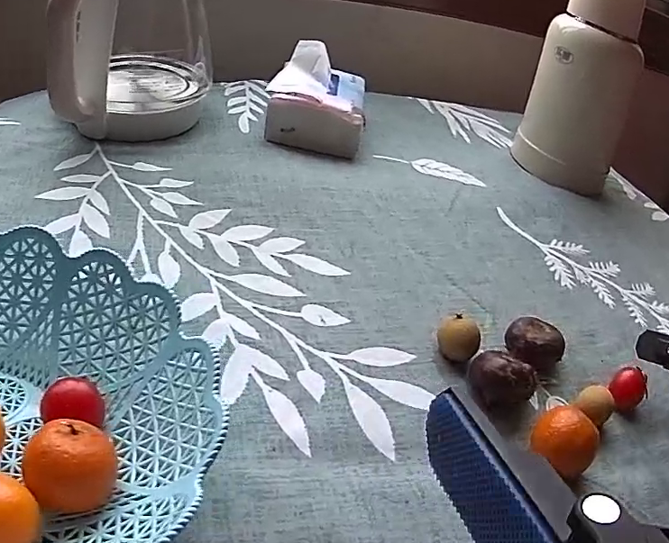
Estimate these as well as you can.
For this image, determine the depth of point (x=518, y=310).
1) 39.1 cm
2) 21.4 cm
1
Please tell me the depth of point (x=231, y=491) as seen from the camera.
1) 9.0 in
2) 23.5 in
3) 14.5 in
1
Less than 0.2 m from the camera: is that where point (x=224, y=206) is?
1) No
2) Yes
1
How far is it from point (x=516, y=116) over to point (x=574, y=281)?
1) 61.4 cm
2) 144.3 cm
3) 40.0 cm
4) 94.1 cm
3
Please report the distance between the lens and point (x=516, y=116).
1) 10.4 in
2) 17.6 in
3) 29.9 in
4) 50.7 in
3
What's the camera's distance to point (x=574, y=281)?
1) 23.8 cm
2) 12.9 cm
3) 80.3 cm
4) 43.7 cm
4
